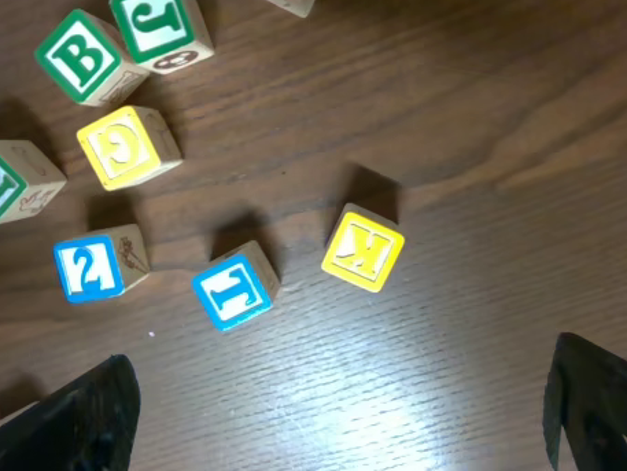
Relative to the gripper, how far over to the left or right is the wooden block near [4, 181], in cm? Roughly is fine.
15 to the left
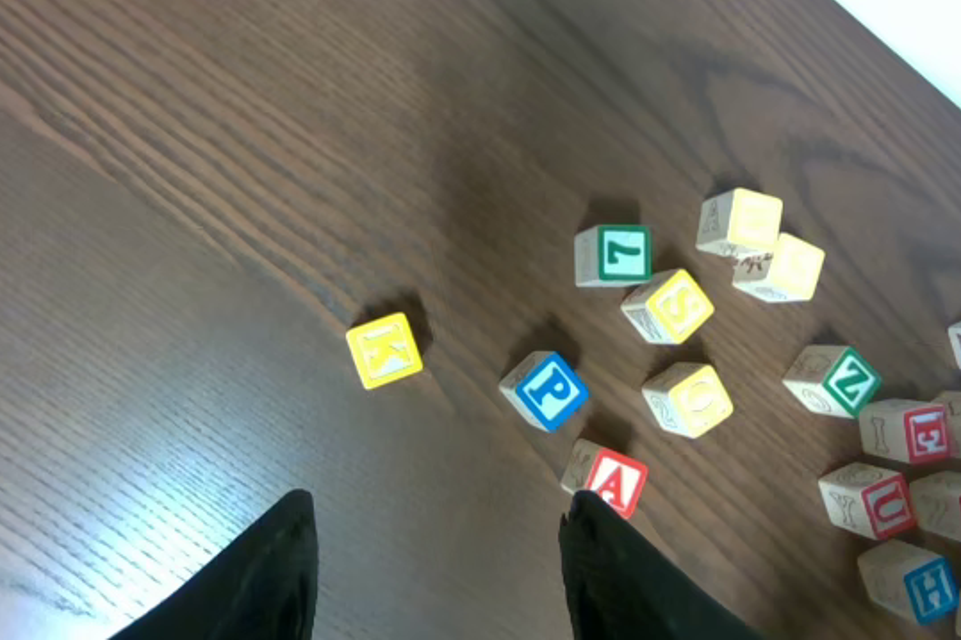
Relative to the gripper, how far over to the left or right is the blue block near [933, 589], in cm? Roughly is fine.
28 to the right
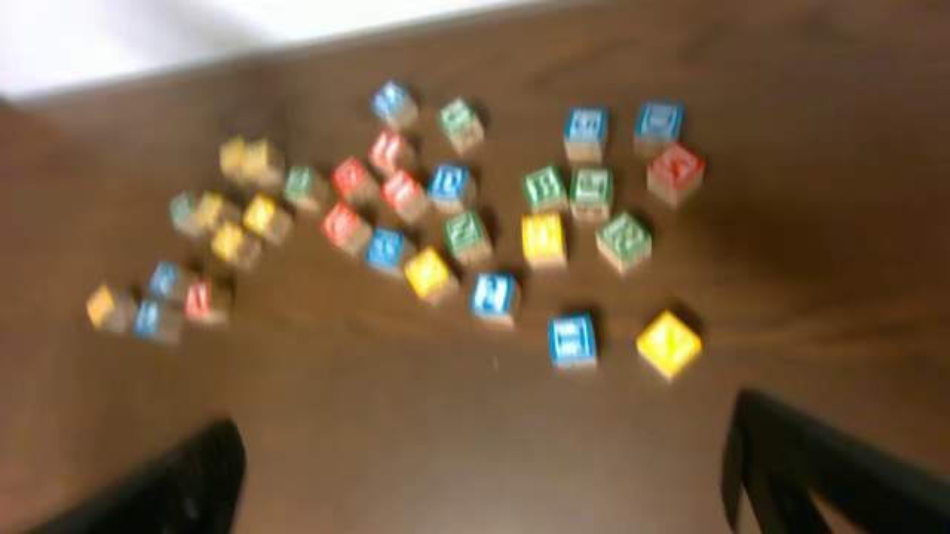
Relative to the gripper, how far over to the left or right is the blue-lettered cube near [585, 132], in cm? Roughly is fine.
9 to the right
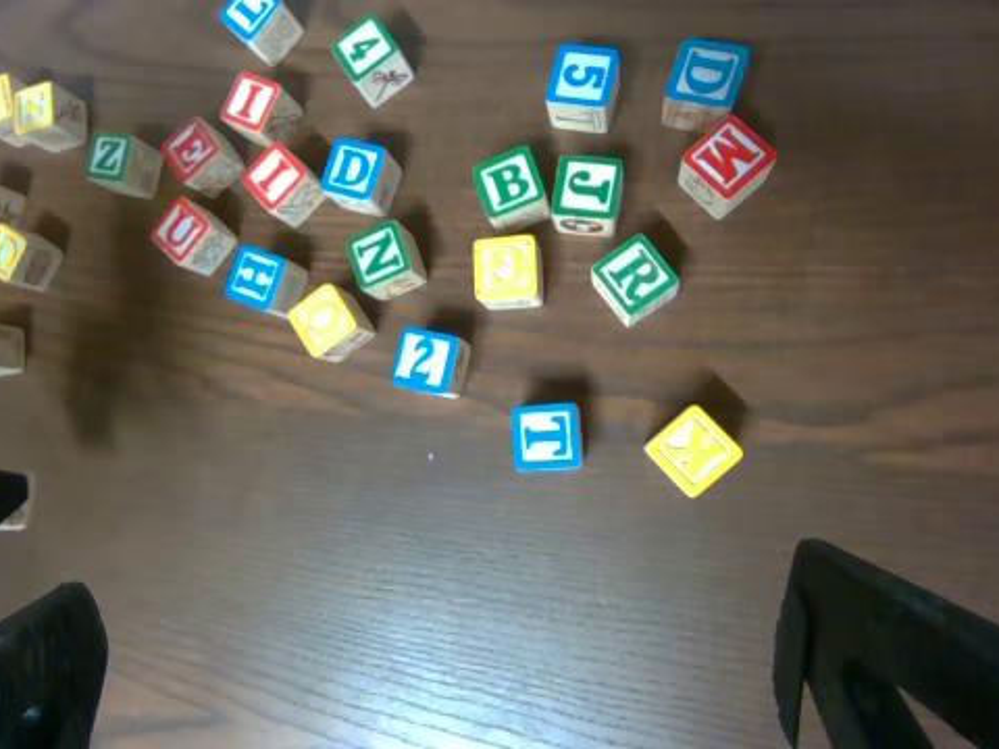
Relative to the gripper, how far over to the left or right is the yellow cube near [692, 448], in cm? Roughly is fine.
12 to the right
